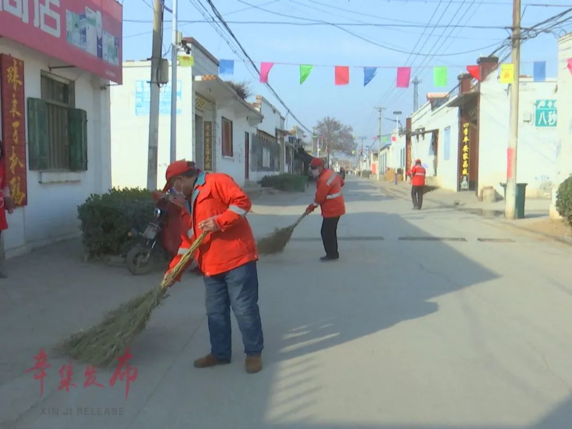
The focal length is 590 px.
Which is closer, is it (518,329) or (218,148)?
(518,329)

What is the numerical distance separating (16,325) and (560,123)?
546 inches

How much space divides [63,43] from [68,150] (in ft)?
6.77

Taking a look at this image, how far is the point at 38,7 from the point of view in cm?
852

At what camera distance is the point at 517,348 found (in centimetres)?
518

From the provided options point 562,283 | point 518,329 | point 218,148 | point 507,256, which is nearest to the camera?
point 518,329

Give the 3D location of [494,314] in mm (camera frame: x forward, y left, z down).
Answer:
(6301, -2233, 1076)

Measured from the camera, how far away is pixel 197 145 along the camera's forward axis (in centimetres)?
2139

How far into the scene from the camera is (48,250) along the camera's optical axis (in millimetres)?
9305

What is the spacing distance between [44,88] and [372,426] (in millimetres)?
8339

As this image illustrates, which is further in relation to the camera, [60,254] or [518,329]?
[60,254]

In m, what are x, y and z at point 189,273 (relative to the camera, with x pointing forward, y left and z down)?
(8.58, 1.40, 0.85)

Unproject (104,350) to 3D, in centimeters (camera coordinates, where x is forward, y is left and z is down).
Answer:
(463, 143, 107)

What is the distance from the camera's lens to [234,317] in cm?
620

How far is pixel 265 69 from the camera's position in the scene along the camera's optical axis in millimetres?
17828

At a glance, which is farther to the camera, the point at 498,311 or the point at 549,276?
the point at 549,276

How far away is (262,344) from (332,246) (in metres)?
5.12

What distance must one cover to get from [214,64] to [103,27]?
1271 cm

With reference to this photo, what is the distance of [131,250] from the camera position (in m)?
8.11

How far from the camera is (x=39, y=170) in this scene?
30.8 ft

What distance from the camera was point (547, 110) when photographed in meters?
24.0

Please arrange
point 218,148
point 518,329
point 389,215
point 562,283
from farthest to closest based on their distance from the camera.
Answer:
point 218,148, point 389,215, point 562,283, point 518,329

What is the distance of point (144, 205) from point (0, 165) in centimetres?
202
